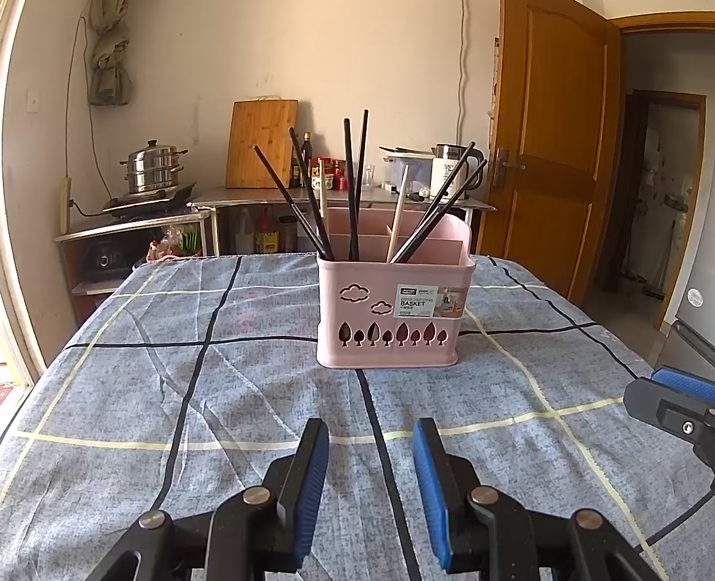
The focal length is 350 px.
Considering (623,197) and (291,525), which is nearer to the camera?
(291,525)

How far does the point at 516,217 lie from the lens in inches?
59.94

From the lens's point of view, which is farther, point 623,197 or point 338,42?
point 623,197

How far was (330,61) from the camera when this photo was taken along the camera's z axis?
1465 mm

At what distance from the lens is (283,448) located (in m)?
0.243

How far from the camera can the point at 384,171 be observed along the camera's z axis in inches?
66.08

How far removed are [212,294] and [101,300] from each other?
132.9cm

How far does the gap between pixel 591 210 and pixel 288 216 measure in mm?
1560

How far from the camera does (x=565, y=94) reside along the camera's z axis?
1.290 metres

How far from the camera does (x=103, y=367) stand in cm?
31.3

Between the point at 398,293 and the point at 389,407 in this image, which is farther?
the point at 398,293

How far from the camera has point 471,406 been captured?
0.965 feet

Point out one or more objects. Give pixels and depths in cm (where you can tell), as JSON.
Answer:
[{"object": "pink utensil basket", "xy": [389, 312], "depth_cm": 33.2}, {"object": "blue checked tablecloth", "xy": [148, 395], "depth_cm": 28.0}, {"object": "wooden door", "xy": [550, 131], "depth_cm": 136.3}, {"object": "cutting board", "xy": [261, 143]}, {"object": "steamer pot", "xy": [154, 169], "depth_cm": 122.9}]

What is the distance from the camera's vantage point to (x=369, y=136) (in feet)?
5.366

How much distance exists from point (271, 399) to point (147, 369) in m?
0.150

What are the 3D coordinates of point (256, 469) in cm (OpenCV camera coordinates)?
(-7.4, 12.5, 22.0)

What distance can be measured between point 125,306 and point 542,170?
167.7 cm

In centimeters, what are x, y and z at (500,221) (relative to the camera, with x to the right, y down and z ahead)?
(65.1, -33.2, 152.2)
